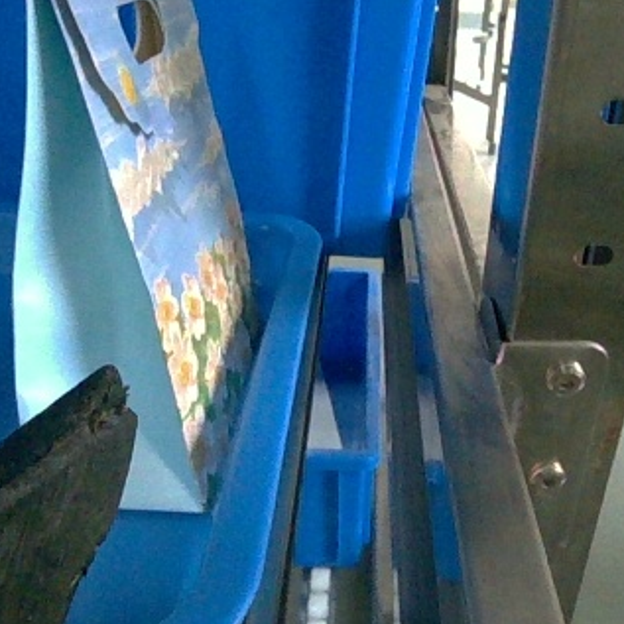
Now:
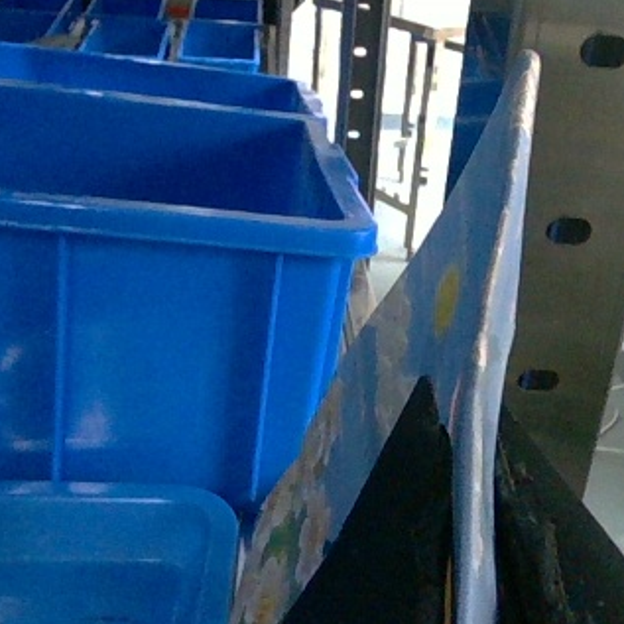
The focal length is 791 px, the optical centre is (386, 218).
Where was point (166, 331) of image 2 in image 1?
[246, 44]
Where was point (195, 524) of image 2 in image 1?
[281, 243]
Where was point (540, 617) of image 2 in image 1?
on the gripper
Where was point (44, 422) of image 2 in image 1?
hidden
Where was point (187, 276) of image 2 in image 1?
out of view
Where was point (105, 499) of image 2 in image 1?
hidden
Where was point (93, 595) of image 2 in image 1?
hidden
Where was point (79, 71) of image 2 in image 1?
out of view
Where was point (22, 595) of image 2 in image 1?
hidden
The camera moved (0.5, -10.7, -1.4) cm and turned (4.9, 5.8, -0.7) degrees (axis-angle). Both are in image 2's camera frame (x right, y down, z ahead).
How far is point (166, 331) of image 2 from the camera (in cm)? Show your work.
Same point in image 1: (246, 44)
Lens distortion: small
With the camera's turn undone = (246, 44) rotated by (-4.9, -5.8, 0.7) degrees = (166, 108)
Disparity in y = 108 - 331 = -223 px
Pixels from centre = 108 - 218 = -110 px
Depth = (focal length * move down - pixels from centre * move ahead) / disparity = (791 * (-10.7) - (-110) * (-1.4)) / (-223) = (-8463.7 - 154) / (-223) = -8617.7 / (-223) = 38.6 cm
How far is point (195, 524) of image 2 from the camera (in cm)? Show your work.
Same point in image 1: (281, 243)
Lens distortion: small
With the camera's turn undone = (281, 243) rotated by (-4.9, -5.8, 0.7) degrees = (196, 310)
Disparity in y = 310 - 524 = -214 px
Pixels from centre = 310 - 218 = 92 px
Depth = (focal length * move down - pixels from centre * move ahead) / disparity = (791 * (-10.7) - 92 * (-1.4)) / (-214) = (-8463.7 - (-128.8)) / (-214) = -8334.9 / (-214) = 38.9 cm
